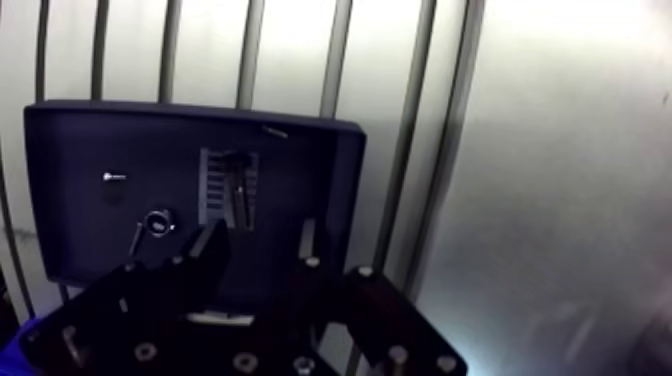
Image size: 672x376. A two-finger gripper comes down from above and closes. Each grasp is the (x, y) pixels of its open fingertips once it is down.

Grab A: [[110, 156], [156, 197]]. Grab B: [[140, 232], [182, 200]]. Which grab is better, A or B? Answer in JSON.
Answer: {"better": "B", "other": "misses"}

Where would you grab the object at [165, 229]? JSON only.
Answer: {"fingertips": [[138, 198], [185, 239]]}

